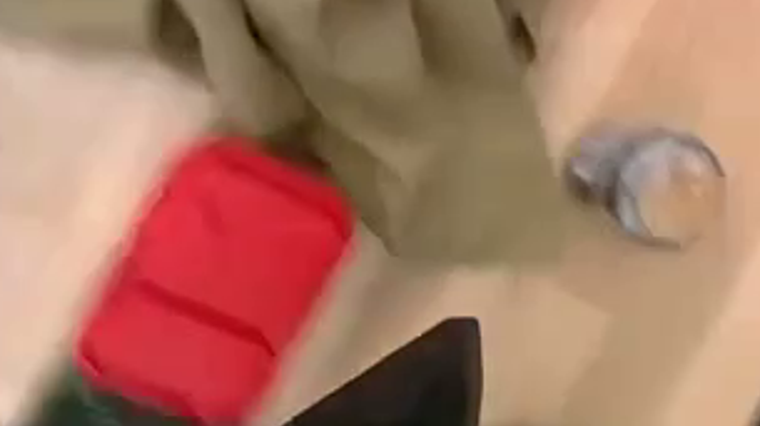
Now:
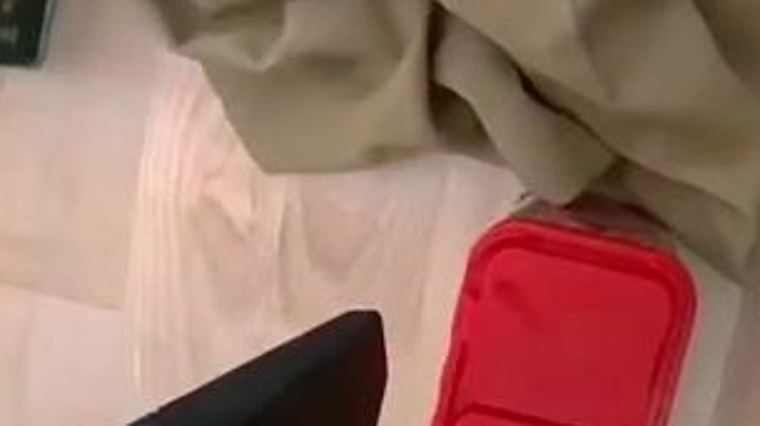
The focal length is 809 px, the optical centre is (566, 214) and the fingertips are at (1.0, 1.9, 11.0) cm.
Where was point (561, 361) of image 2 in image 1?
[236, 266]
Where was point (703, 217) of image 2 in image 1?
[370, 180]
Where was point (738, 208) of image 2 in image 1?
[402, 180]
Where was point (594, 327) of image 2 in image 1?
[271, 245]
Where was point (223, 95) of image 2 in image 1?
out of view
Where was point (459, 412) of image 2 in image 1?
[128, 290]
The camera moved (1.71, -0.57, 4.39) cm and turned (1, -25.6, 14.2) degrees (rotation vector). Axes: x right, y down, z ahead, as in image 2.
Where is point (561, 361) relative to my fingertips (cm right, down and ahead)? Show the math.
In image 1: (236, 266)
Lens distortion: small
Without the rotation = (236, 266) rotated by (-1, 25.6, -14.2) degrees = (633, 307)
Parallax in x = 633 − 561 = 72 px
Pixels from centre = 633 − 566 = 67 px
Depth = (focal length × move right − pixels from centre × move ahead) / parallax = (809 × 1.71 − 67 × 4.39) / 72 = (1383.39 − 294.13) / 72 = 1089.26 / 72 = 15.1 cm
Right of the camera = (x − centre x) × depth / focal length = (561 − 566) × 15.1 / 809 = -0.1 cm
Down from the camera = (y − centre y) × depth / focal length = (361 − 214) × 15.1 / 809 = 2.7 cm
Offset = (right, down, depth) − fingertips = (-0.1, 2.7, 15.1) − (1.0, 1.9, 11.0) = (-1.1, 0.8, 4.1) cm
Between the fingers? no
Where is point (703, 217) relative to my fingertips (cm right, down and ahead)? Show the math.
In image 1: (370, 180)
Lens distortion: small
Without the rotation = (370, 180) rotated by (-1, 25.6, -14.2) degrees = (733, 198)
Parallax in x = 733 − 703 = 30 px
Pixels from centre = 733 − 566 = 167 px
Depth = (focal length × move right − pixels from centre × move ahead) / parallax = (809 × 1.71 − 167 × 4.39) / 30 = (1383.39 − 733.13) / 30 = 650.26 / 30 = 21.7 cm
Right of the camera = (x − centre x) × depth / focal length = (703 − 566) × 21.7 / 809 = 3.7 cm
Down from the camera = (y − centre y) × depth / focal length = (217 − 214) × 21.7 / 809 = 0.1 cm
Offset = (right, down, depth) − fingertips = (3.7, 0.1, 21.7) − (1.0, 1.9, 11.0) = (2.7, -1.8, 10.7) cm
Between the fingers? no
